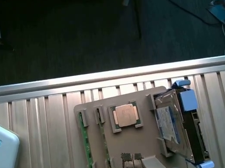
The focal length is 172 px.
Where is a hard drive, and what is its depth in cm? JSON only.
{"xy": [176, 124], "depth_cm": 25.2}
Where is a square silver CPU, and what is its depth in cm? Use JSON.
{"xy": [126, 115], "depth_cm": 35.7}
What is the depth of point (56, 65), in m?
1.25
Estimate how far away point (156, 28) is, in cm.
134.9
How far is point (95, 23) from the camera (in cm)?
132.5
